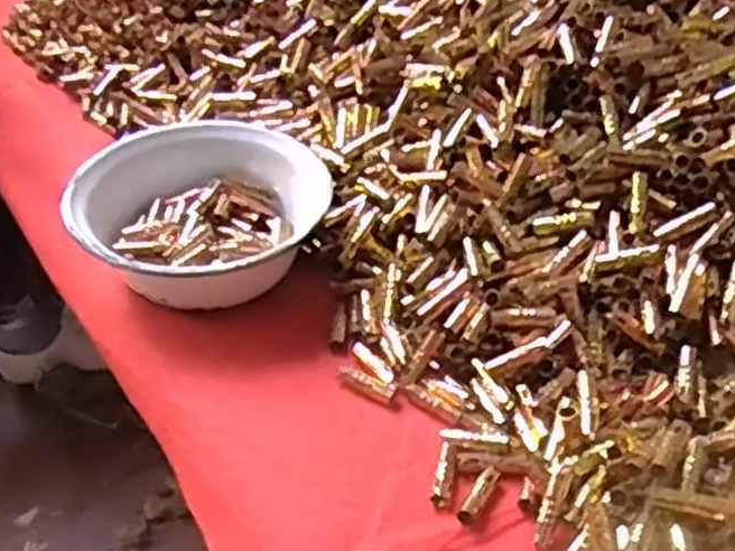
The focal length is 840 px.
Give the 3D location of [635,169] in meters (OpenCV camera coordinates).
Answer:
(0.177, -0.069, 0.556)

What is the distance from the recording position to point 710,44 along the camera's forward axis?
1.946 feet

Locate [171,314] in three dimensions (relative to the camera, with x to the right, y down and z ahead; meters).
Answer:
(-0.132, 0.027, 0.572)

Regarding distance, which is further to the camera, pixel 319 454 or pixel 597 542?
pixel 319 454

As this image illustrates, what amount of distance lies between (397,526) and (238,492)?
0.303 ft

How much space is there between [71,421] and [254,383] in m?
0.655

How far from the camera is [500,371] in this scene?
0.509 meters

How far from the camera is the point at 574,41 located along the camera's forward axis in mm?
618

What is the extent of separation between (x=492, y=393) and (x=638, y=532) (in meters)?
0.124

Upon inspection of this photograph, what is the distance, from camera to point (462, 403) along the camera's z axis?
20.03 inches

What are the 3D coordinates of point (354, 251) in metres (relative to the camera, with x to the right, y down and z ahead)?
(-0.009, -0.017, 0.604)

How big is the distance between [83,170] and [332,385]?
0.244 meters

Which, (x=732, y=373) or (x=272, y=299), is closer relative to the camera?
(x=732, y=373)

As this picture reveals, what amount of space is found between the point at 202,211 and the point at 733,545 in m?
0.421

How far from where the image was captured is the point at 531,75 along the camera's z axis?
62.7 cm

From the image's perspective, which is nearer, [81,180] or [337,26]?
[81,180]

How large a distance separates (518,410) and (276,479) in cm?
15.0

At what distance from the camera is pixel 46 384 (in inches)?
43.53

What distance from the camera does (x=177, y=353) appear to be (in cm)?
55.2

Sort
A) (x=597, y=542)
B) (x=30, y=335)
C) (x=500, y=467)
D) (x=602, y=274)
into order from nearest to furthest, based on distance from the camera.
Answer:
(x=597, y=542), (x=500, y=467), (x=602, y=274), (x=30, y=335)

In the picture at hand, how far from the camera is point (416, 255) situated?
0.565m

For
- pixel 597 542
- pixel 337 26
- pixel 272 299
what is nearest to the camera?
pixel 597 542

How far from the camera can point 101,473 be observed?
1046 millimetres
